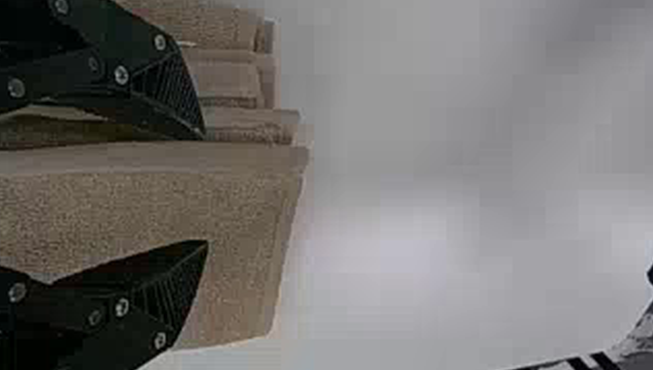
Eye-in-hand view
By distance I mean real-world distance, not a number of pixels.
distance between the spot at pixel [544, 44] and the spot at pixel [253, 180]	9 inches.
viewer distance to the spot at pixel [300, 120]	11 inches.
depth to the spot at pixel [610, 143]	15 inches.
est. distance the spot at pixel [610, 143] to the spot at pixel [647, 342]	114 inches.
the spot at pixel [253, 180] z-depth	10 inches.
farthest of the spot at pixel [544, 44] and the spot at pixel [451, 290]	The spot at pixel [451, 290].
more distant of the spot at pixel [48, 133] / the spot at pixel [647, 342]	The spot at pixel [647, 342].
